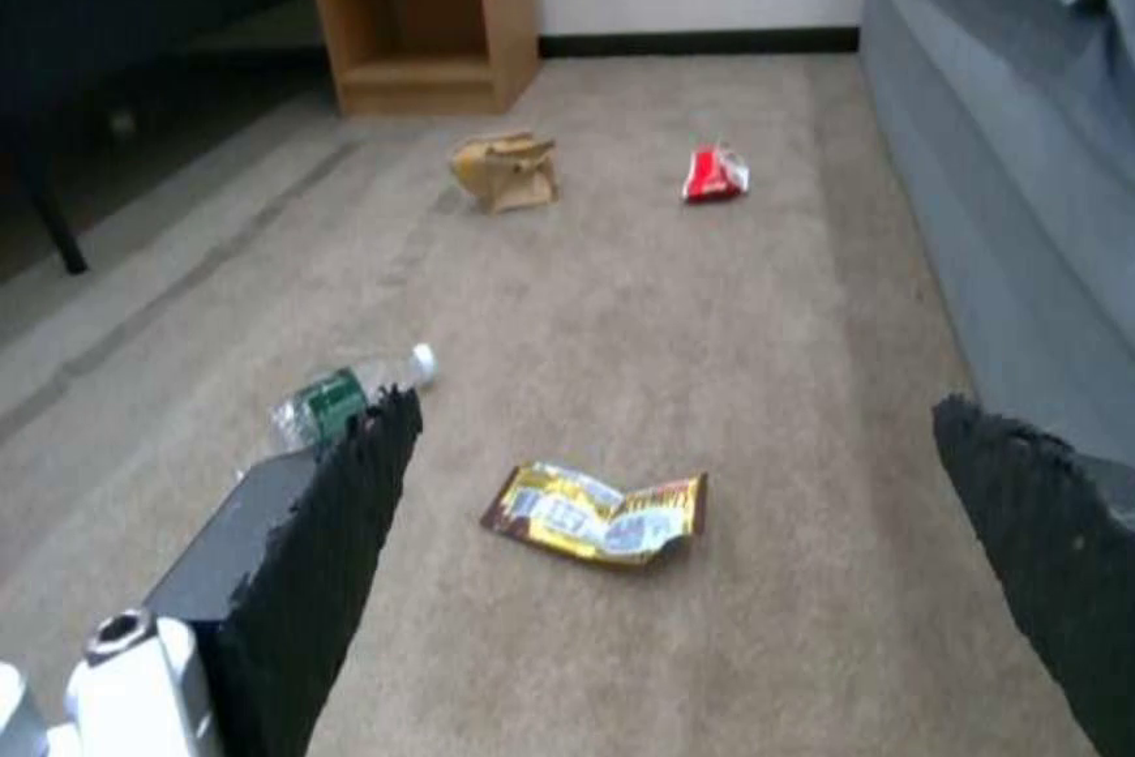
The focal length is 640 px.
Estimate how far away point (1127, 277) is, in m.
0.363
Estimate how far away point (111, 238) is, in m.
1.098
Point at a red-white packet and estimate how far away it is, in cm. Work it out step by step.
Position in the image: (715, 174)
Edges: (688, 173), (749, 173)
Apparent size = 749 - 688 = 61 px
Physical size ≈ 10.5 cm
Depth = focal length · physical size / apparent size = 640 · 10.5 / 61 = 110.2 cm
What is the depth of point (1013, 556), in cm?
10.2
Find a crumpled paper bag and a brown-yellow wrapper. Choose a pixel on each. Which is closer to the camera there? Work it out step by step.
Crumpled paper bag: pixel (506, 170), depth ≈ 106.1 cm
Brown-yellow wrapper: pixel (598, 517), depth ≈ 57.3 cm
Comparison: 57.3 < 106.1
Closer: brown-yellow wrapper
